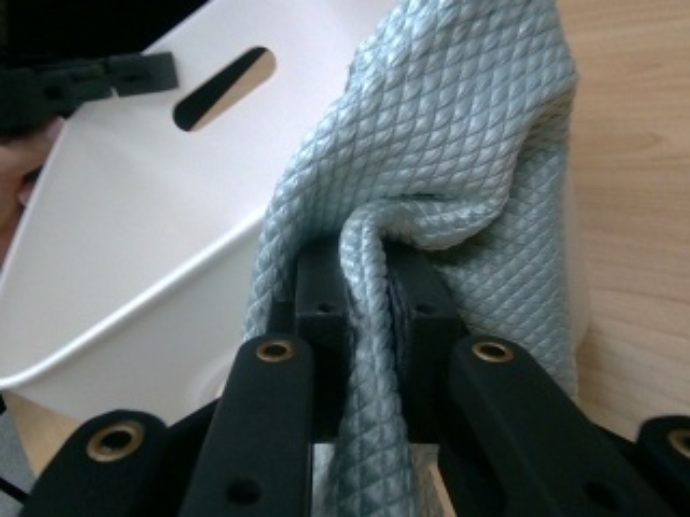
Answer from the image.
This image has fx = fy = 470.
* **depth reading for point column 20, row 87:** 27.0 cm
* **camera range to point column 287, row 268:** 9.5 cm
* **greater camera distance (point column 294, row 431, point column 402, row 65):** point column 402, row 65
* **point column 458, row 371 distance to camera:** 7.1 cm
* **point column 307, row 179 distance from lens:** 9.0 cm
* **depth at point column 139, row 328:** 11.5 cm
